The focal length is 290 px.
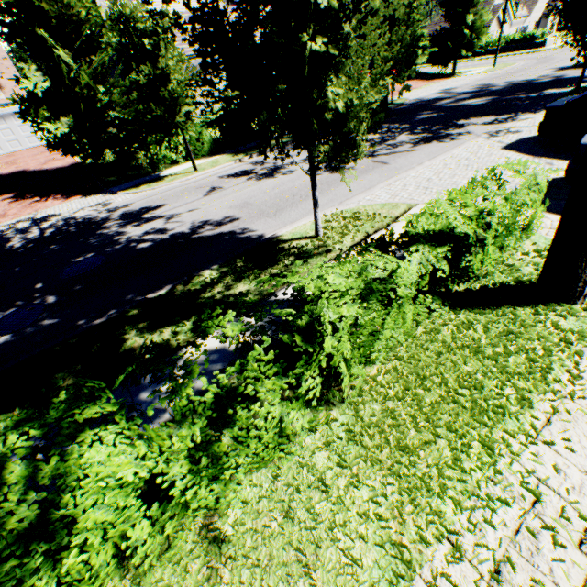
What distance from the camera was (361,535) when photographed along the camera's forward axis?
262 centimetres

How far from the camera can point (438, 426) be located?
3287 mm

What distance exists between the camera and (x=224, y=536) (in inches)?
112

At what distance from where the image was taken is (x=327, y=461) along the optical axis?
126 inches

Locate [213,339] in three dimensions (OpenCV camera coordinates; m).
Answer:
(-1.34, 0.77, 4.91)

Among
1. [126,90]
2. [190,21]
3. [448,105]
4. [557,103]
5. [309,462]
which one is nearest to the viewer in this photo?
[309,462]

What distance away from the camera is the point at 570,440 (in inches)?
117

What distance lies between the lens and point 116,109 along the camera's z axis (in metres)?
16.0

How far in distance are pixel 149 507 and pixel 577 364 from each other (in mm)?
5226

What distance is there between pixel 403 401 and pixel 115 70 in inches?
1487

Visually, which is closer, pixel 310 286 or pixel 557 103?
pixel 310 286

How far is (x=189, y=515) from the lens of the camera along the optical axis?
2979mm

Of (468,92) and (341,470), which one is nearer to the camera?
(341,470)

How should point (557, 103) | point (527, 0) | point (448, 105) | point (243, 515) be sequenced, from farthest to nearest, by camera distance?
point (527, 0)
point (448, 105)
point (557, 103)
point (243, 515)

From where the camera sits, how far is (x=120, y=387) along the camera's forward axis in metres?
4.43

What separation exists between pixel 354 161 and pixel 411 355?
143 inches

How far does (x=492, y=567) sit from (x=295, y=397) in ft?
7.71

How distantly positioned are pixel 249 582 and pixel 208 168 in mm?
15662

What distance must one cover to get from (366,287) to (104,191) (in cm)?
1665

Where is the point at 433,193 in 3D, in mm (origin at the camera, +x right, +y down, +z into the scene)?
(3846, -2736, 8070)

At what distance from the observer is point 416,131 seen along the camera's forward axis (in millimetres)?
13992

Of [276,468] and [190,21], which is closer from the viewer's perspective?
[276,468]

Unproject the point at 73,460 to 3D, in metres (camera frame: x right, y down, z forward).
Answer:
(-1.72, 1.31, 2.30)
